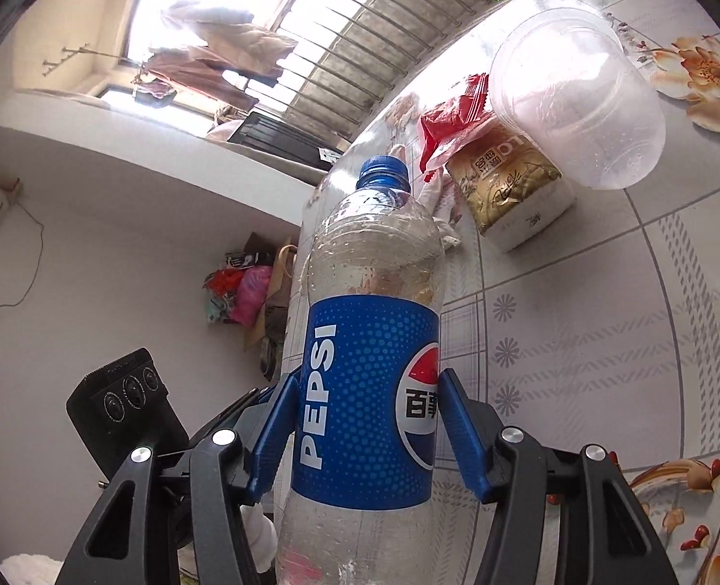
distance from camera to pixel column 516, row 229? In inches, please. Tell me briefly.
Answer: I'd estimate 5.1 inches.
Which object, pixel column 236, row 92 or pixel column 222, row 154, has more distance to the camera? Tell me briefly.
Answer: Pixel column 236, row 92 lies farther out.
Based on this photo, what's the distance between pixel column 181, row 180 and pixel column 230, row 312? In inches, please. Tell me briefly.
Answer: Roughly 25.4 inches in a straight line.
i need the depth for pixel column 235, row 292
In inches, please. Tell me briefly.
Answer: Roughly 51.2 inches from the viewpoint.
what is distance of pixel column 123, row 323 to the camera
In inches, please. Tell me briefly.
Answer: Pixel column 123, row 323 sits about 44.6 inches away.
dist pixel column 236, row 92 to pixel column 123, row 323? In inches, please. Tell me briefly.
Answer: About 56.3 inches.
